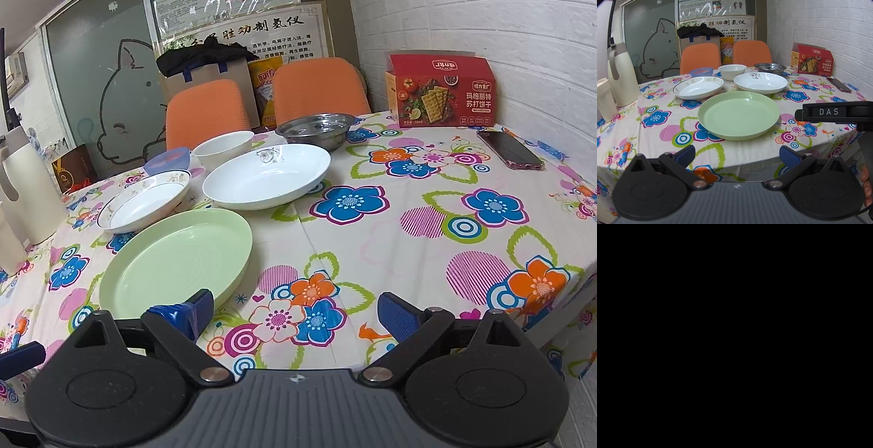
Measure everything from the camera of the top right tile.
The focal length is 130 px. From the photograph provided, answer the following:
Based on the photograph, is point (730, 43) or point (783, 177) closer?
point (783, 177)

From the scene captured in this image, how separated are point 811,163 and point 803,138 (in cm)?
16.4

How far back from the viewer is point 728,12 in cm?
116.8

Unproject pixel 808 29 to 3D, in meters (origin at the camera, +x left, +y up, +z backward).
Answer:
(-0.511, 0.587, -0.668)

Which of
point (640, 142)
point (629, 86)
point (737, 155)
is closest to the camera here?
point (737, 155)

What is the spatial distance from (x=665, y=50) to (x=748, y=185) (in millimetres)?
1737

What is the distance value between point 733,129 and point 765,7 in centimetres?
162.7

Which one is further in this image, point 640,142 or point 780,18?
point 780,18

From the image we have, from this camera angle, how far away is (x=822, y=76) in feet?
1.86

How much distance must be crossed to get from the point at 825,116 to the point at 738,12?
1.57 meters

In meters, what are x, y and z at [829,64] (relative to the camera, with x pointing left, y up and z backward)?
(-0.515, 0.264, -0.533)

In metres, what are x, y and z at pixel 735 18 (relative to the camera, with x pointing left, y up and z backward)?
(0.007, 1.089, -1.211)

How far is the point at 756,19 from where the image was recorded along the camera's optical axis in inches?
48.67

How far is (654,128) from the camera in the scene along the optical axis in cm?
26.4

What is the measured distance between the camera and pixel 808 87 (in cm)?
43.4

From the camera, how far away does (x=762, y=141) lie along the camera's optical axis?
8.76 inches

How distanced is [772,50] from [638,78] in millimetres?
1803

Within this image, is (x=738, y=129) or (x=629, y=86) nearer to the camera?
(x=738, y=129)

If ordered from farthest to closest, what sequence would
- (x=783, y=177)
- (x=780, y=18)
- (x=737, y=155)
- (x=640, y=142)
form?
(x=780, y=18), (x=640, y=142), (x=737, y=155), (x=783, y=177)

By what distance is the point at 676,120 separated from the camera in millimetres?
289

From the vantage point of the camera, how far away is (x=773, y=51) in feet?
4.30

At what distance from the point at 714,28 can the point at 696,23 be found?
236 millimetres

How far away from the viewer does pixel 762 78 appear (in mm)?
474
